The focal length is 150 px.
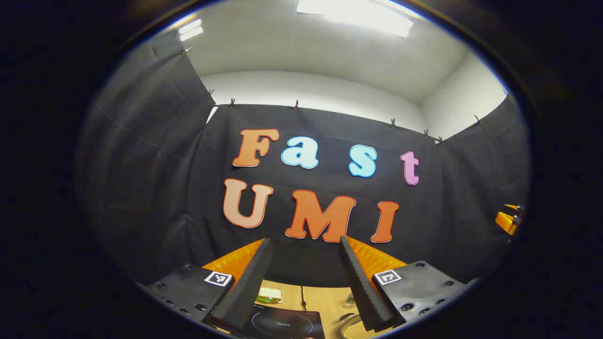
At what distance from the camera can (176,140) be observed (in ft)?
2.304

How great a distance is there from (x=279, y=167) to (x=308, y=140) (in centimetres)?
25.7

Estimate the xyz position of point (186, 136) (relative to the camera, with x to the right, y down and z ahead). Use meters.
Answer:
(-0.802, -0.274, 0.794)

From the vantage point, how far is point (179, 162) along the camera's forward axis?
2.444ft

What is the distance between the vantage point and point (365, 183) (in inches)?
30.62

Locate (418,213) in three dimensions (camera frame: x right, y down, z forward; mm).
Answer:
(747, 313, 695)

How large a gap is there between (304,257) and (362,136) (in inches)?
35.26

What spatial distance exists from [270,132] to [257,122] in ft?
0.498

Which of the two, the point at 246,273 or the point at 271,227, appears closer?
the point at 246,273

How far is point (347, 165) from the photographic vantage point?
0.825m

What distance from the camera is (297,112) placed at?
3.233ft

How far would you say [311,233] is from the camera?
2.313 feet

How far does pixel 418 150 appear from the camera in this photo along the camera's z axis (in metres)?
0.838

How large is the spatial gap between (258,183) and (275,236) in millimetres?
342

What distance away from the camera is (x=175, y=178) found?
70.6 cm
